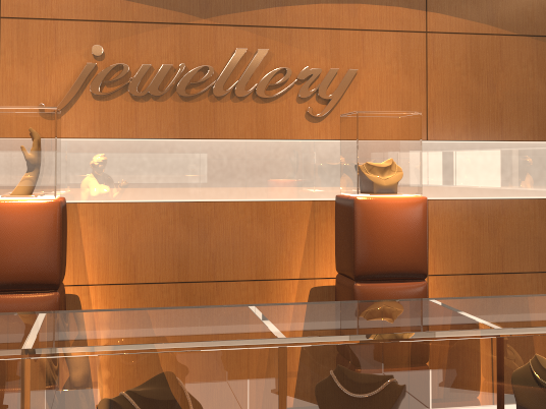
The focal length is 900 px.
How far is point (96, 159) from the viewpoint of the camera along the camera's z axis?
5749 millimetres

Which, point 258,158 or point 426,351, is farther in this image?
point 258,158

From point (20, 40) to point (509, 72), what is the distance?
3274 mm

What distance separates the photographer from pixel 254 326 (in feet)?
8.56

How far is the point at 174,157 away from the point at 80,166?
58 centimetres

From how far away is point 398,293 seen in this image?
5.27 m

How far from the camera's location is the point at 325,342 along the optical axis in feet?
8.03

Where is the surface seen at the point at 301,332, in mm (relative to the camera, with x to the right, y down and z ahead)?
(78, 348, 2506)

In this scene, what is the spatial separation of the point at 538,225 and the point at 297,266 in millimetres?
1737

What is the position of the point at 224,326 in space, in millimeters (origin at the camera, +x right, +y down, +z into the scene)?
(-136, 343, 2613)

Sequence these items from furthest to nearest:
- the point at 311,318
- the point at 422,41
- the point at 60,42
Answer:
the point at 422,41, the point at 60,42, the point at 311,318

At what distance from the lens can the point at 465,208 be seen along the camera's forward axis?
20.3 ft

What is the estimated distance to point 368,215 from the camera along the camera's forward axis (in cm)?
522

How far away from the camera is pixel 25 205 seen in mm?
4893

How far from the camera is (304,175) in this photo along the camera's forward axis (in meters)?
5.99

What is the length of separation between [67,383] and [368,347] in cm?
78

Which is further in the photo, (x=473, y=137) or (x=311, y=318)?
(x=473, y=137)

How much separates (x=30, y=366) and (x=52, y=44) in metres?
3.71

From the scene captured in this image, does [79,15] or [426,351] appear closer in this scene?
[426,351]

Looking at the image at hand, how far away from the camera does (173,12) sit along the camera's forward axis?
5.78m

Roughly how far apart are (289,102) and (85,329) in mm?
3566

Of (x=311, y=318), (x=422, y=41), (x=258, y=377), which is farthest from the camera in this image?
(x=422, y=41)

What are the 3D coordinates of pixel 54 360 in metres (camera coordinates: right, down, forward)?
(-0.54, 0.39, 2.33)
